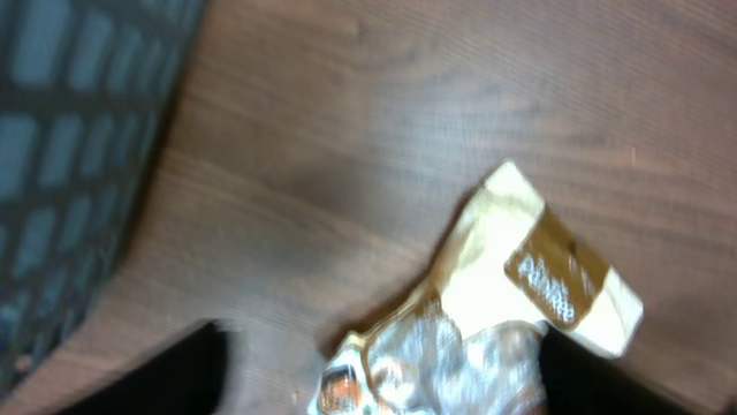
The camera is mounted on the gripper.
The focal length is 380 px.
Find the gripper-frame vertical offset from the pointing axis to the packet at (x=443, y=361).
(A) up: 5 inches
(B) down: 5 inches
B
What is the forward (approach-axis) distance from the jaw tips to the packet at (x=443, y=361)?
(A) 4 inches
(B) 3 inches
(C) 12 inches
(D) 7 inches
A
Based on this wrist cam shot, is the packet at (x=443, y=361) left of where the TCP is now?
(A) No
(B) Yes
A
What's the fingertip-to-target distance if the target is the grey slatted basket at (x=93, y=52)?
(A) 5 inches
(B) 16 inches
(C) 28 inches
(D) 9 inches
A
